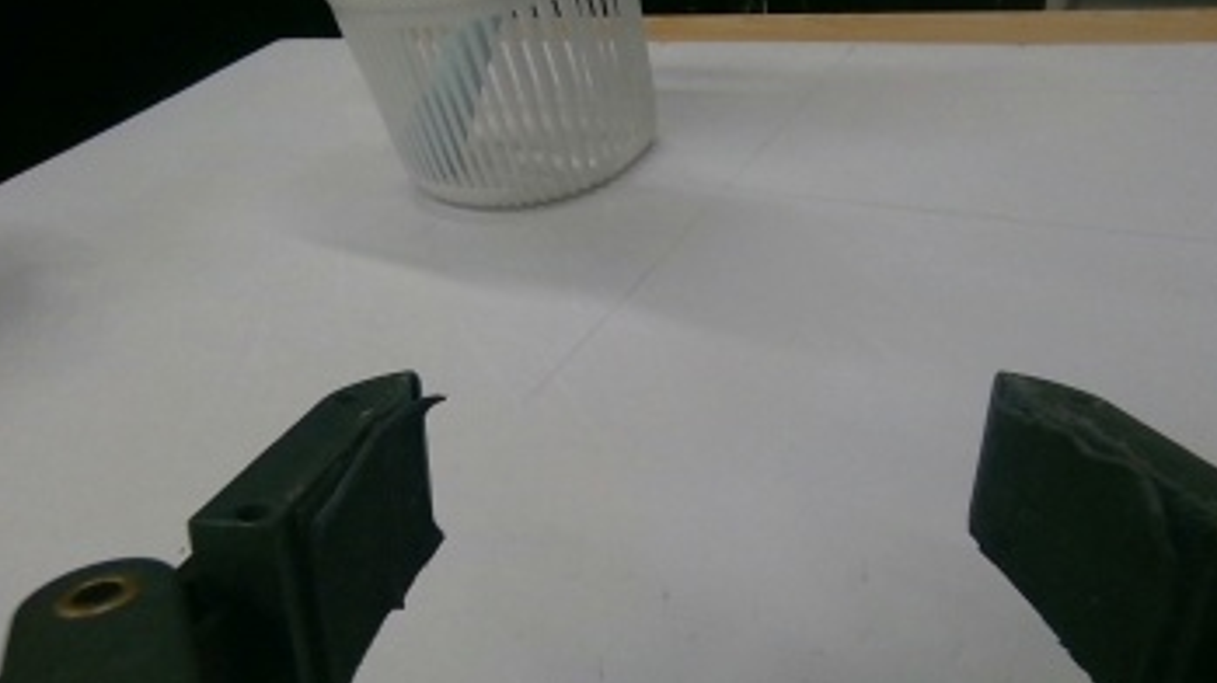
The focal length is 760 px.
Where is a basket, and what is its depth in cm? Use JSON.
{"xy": [503, 71], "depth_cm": 28.4}
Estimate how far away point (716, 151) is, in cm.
33.4
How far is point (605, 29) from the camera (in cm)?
29.2
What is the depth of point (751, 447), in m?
0.203
